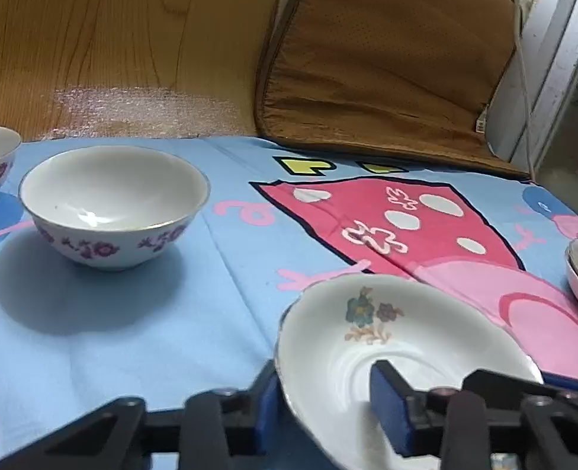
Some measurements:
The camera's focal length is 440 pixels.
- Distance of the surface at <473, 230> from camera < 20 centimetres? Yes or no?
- no
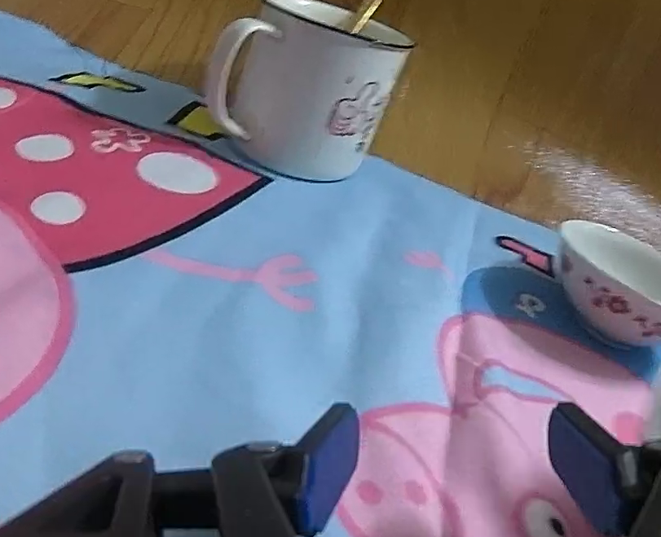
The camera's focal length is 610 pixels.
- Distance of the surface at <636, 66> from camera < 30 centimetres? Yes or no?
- no
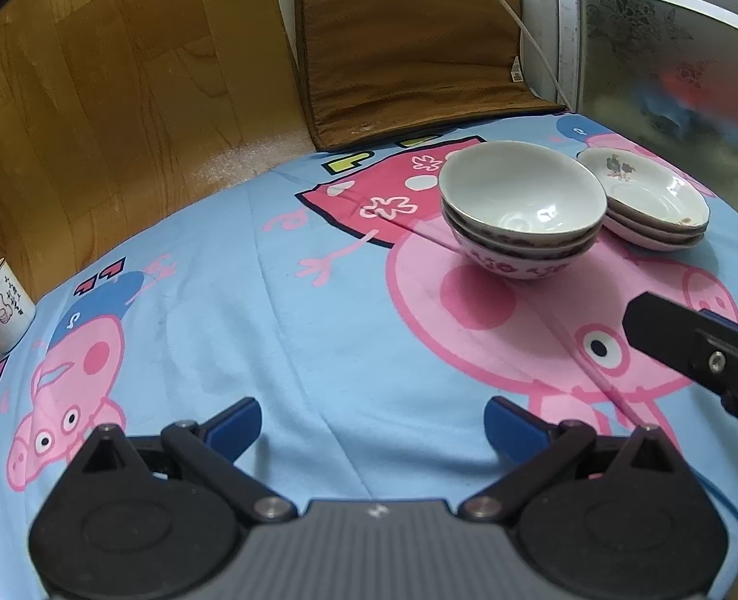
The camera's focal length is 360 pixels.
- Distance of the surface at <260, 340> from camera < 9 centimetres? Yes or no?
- no
